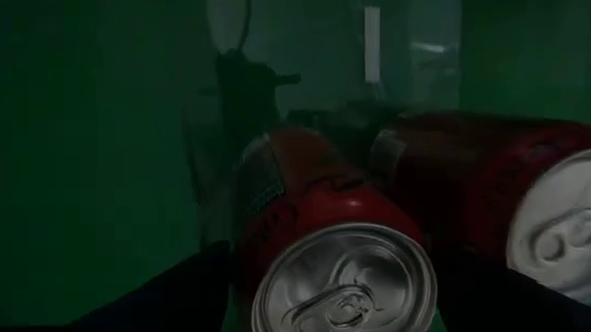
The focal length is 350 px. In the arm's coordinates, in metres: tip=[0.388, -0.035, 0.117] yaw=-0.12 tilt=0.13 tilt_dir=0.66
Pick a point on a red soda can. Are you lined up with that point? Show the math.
Red soda can: pixel (340, 283)
Where the gripper would land: (322, 254)
Offset right in the picture ≈ 0.003 m
Offset up in the picture ≈ -0.004 m
Picture right, in the arm's axes = (cos(yaw), sin(yaw)) = (cos(-0.12), sin(-0.12)) = (0.993, -0.120)
Picture up, in the arm's axes = (-sin(yaw), cos(yaw)) = (0.120, 0.993)
Move = offset right × picture right + offset up × picture up = 0.003 × (0.993, -0.120) + (-0.004) × (0.120, 0.993) = (0.002, -0.004) m
Target = tip + move = (0.388, -0.035) + (0.002, -0.004) = (0.390, -0.039) m
Length of the move = √(0.002² + (-0.004)²) = 0.004 m
Lined up (within 0.02 m)? 0.004 < 0.02, so yes
